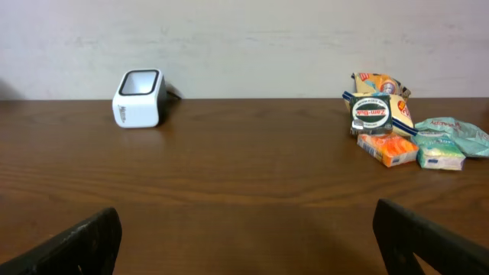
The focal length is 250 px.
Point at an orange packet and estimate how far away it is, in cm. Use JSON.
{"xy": [390, 148], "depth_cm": 37.7}
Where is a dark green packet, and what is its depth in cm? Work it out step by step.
Position in the image: (370, 114)
Edge pixels: (371, 96), (371, 134)
Span in the image = 134 - 96 = 38 px
True span ≈ 6.6 cm
Distance = focal length · true span / span in the image = 250 · 6.6 / 38 = 43.4 cm
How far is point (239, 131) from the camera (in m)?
0.485
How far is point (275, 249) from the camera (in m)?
0.269
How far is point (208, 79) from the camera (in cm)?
59.4
